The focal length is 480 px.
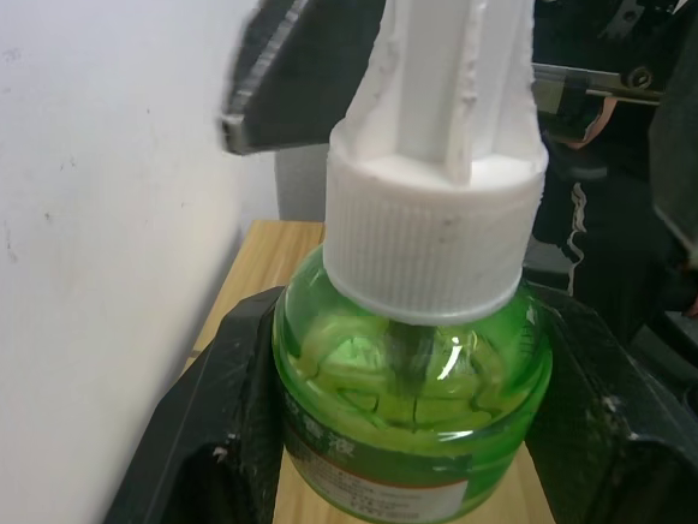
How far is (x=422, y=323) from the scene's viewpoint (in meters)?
0.058

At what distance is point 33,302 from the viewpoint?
23.6 centimetres

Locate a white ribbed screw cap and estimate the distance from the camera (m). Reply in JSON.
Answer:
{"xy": [435, 228], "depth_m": 0.052}

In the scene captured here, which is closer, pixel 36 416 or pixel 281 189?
pixel 36 416

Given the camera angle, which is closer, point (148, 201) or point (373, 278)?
point (373, 278)

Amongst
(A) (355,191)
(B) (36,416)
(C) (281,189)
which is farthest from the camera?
(C) (281,189)

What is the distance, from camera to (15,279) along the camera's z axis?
0.223 metres

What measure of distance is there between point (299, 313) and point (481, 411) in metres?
0.028

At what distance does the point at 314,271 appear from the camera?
0.069m

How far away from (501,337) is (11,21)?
0.260 meters

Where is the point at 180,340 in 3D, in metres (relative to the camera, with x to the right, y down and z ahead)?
(-0.145, 0.068, 0.410)

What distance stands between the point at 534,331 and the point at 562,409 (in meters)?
0.012

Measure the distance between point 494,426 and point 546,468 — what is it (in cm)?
1.6

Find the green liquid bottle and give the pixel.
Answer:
(410, 392)

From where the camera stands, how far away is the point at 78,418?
0.277 meters

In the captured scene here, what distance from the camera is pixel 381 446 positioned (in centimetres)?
6.1

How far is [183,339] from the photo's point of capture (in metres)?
0.415

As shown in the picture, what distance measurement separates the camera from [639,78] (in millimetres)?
104

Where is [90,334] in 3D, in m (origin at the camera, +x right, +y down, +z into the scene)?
(-0.155, 0.044, 0.285)
